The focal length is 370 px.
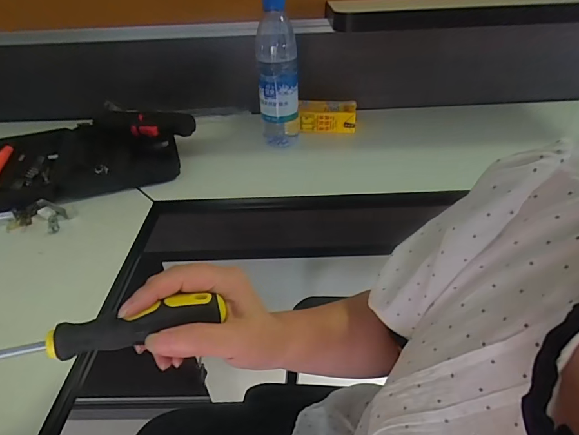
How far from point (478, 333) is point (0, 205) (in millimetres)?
576

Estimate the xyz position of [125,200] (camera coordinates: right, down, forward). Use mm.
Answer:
(-233, -24, 525)

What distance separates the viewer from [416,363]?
10.52 inches

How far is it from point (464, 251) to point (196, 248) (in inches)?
17.70

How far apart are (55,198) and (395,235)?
1.650 ft

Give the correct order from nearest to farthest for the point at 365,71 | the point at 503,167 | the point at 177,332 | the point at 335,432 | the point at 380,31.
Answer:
the point at 177,332 → the point at 503,167 → the point at 335,432 → the point at 380,31 → the point at 365,71

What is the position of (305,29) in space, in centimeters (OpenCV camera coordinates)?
(2.9, -32.6, 64.2)

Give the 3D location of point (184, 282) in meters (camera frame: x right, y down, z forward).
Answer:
(-0.069, 0.043, 0.244)

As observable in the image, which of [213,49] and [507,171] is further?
[213,49]

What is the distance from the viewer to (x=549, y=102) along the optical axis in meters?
0.72

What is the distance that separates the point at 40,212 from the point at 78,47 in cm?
34.6

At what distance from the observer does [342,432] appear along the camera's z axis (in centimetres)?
40.4

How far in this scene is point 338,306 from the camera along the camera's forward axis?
0.39 metres

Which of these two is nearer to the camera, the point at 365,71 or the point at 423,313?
the point at 423,313

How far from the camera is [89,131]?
633mm

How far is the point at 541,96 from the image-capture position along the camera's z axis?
71.9cm

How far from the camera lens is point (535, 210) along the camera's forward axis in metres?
0.23

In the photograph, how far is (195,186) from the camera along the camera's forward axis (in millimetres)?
534

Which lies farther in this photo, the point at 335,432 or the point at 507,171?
the point at 335,432

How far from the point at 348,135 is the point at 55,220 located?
18.38 inches

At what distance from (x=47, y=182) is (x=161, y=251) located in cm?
19.2

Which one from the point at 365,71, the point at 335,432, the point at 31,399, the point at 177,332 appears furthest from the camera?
the point at 365,71

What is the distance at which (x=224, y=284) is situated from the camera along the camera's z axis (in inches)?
10.01
